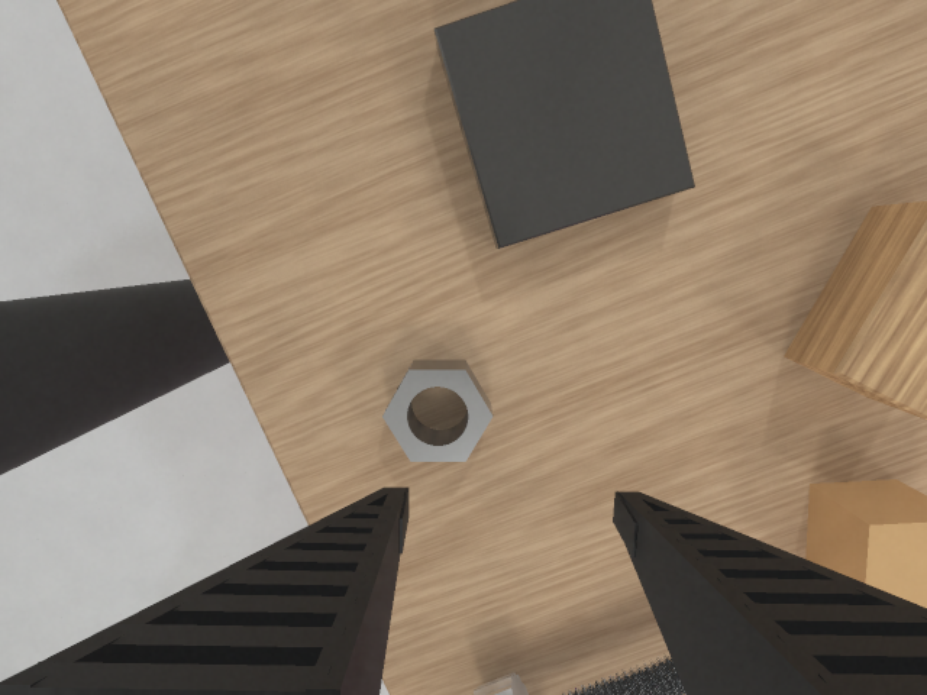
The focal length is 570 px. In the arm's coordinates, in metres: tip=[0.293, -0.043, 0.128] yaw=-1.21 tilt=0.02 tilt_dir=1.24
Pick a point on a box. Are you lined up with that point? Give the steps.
Box: pixel (564, 112)
Spot straight below the gripper: (488, 377)
Gap right in the image ≈ 0.023 m
Gap up in the image ≈ 0.104 m
Image right, in the arm's axes = (cos(yaw), sin(yaw)) = (cos(-1.21), sin(-1.21)) = (0.353, -0.936)
Image up, in the arm's axes = (-sin(yaw), cos(yaw)) = (0.936, 0.353)
Move = gap right × image right + gap up × image up = 0.023 × (0.353, -0.936) + 0.104 × (0.936, 0.353) = (0.105, 0.015) m
New position = tip + move = (0.293, -0.043) + (0.105, 0.015) = (0.398, -0.028) m
Length of the move = √(0.105² + 0.015²) = 0.106 m
Lined up (within 0.02 m)? 0.106 ≥ 0.02, so no
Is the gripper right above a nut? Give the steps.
Nut: pixel (432, 439)
Spot straight below the gripper: (488, 377)
Gap right in the image ≈ -0.023 m
Gap up in the image ≈ -0.024 m
Image right, in the arm's axes = (cos(yaw), sin(yaw)) = (cos(-1.21), sin(-1.21)) = (0.353, -0.936)
Image up, in the arm's axes = (-sin(yaw), cos(yaw)) = (0.936, 0.353)
Move = gap right × image right + gap up × image up = -0.023 × (0.353, -0.936) + (-0.024) × (0.936, 0.353) = (-0.031, 0.013) m
New position = tip + move = (0.293, -0.043) + (-0.031, 0.013) = (0.262, -0.030) m
Length of the move = √((-0.031)² + 0.013²) = 0.034 m
Lined up (within 0.02 m)? 0.034 ≥ 0.02, so no
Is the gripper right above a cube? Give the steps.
Cube: pixel (871, 535)
Spot straight below the gripper: (488, 377)
Gap right in the image ≈ 0.146 m
Gap up in the image ≈ -0.050 m
Image right, in the arm's axes = (cos(yaw), sin(yaw)) = (cos(-1.21), sin(-1.21)) = (0.353, -0.936)
Image up, in the arm's axes = (-sin(yaw), cos(yaw)) = (0.936, 0.353)
Move = gap right × image right + gap up × image up = 0.146 × (0.353, -0.936) + (-0.050) × (0.936, 0.353) = (0.005, -0.154) m
New position = tip + move = (0.293, -0.043) + (0.005, -0.154) = (0.298, -0.197) m
Length of the move = √(0.005² + (-0.154)²) = 0.154 m
Lined up (within 0.02 m)? 0.154 ≥ 0.02, so no
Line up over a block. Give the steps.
Block: pixel (875, 313)
Spot straight below the gripper: (488, 377)
Gap right in the image ≈ 0.137 m
Gap up in the image ≈ 0.035 m
Image right, in the arm's axes = (cos(yaw), sin(yaw)) = (cos(-1.21), sin(-1.21)) = (0.353, -0.936)
Image up, in the arm's axes = (-sin(yaw), cos(yaw)) = (0.936, 0.353)
Move = gap right × image right + gap up × image up = 0.137 × (0.353, -0.936) + 0.035 × (0.936, 0.353) = (0.081, -0.116) m
New position = tip + move = (0.293, -0.043) + (0.081, -0.116) = (0.374, -0.159) m
Length of the move = √(0.081² + (-0.116)²) = 0.141 m
Lined up already (within 0.02 m)? 0.141 ≥ 0.02, so no
